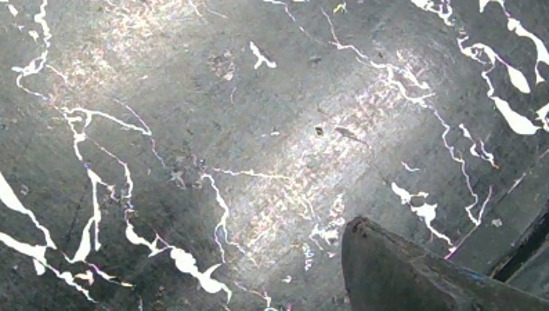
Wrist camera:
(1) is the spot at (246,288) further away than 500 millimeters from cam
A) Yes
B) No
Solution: B) No
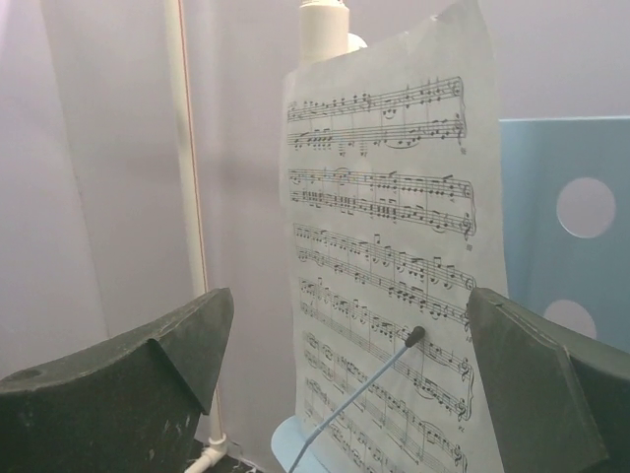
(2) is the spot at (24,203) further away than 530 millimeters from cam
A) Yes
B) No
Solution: A) Yes
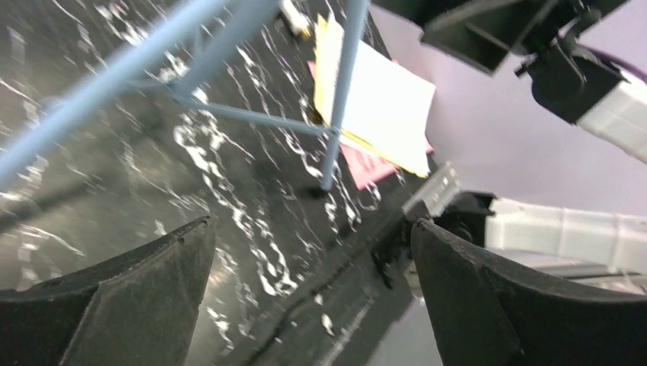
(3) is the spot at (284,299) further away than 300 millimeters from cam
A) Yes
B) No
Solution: A) Yes
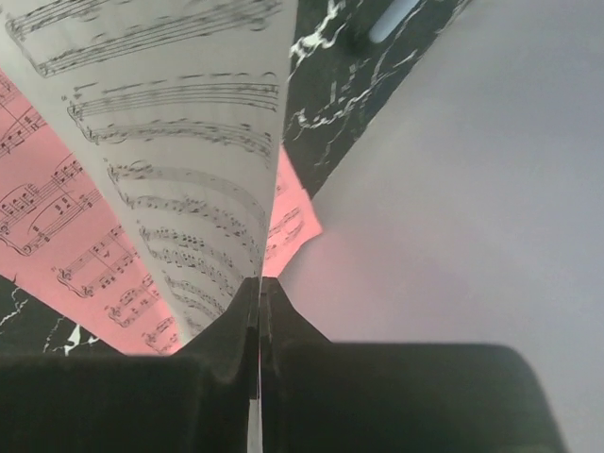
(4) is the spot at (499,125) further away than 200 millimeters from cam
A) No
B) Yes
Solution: B) Yes
